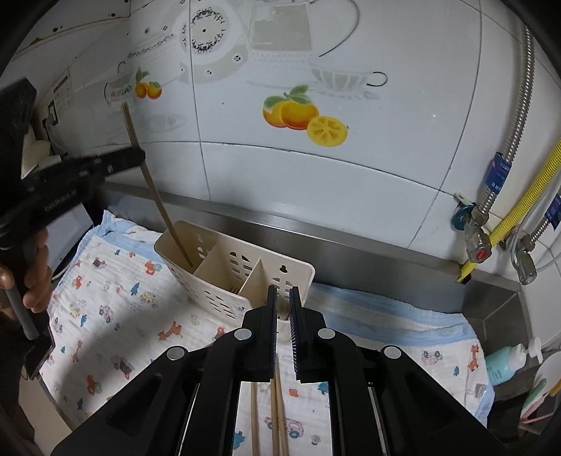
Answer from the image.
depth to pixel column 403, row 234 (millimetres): 278
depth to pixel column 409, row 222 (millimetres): 262
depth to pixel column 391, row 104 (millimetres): 169
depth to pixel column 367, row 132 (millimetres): 203
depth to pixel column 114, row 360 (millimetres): 247
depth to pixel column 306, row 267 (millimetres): 230
